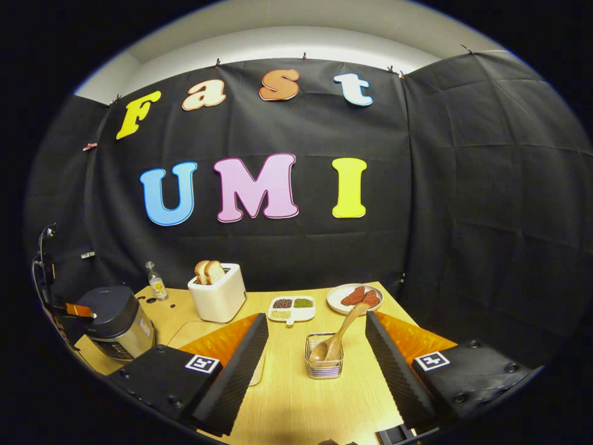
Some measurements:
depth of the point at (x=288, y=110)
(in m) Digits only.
0.802
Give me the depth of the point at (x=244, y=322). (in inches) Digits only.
4.6
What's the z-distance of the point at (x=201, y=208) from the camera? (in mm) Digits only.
801
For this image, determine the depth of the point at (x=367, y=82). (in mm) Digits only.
832
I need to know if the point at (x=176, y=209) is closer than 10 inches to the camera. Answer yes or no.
No.
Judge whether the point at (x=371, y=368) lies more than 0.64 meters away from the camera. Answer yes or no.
No.
